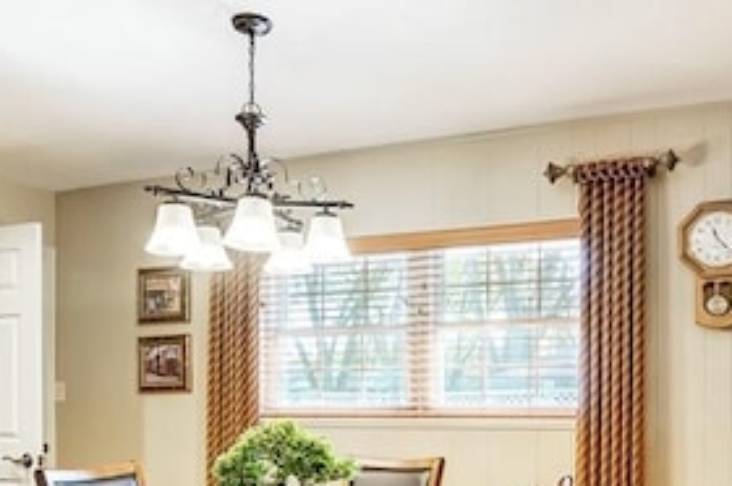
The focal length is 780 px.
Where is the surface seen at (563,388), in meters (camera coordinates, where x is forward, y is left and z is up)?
(3.48, -0.91, -0.67)

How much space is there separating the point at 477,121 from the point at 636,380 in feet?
4.47

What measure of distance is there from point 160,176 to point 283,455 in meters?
2.72

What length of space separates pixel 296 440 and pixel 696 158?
7.01 feet

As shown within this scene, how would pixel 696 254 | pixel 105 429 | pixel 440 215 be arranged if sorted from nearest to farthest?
pixel 696 254 < pixel 440 215 < pixel 105 429

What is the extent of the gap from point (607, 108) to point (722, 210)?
0.66m

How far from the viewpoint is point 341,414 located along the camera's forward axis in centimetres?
393

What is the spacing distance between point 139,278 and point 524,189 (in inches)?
89.5

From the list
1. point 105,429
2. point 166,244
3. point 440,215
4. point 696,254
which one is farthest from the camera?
point 105,429

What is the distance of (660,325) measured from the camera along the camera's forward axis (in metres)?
3.29

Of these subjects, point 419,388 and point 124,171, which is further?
point 124,171

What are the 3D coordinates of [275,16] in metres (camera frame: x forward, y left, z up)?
(2.69, 0.27, 0.70)

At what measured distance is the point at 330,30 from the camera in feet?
9.09

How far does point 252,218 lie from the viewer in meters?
2.28

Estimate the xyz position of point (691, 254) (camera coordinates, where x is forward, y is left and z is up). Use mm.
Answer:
(3243, -1390, -52)

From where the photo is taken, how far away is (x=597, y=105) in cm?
339

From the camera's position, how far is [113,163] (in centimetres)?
446

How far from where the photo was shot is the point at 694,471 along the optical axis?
3121 millimetres

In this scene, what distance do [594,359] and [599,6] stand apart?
146cm

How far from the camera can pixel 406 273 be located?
3.91 meters

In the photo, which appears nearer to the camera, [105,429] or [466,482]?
[466,482]

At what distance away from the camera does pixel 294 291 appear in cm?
419

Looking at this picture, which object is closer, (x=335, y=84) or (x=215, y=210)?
(x=215, y=210)
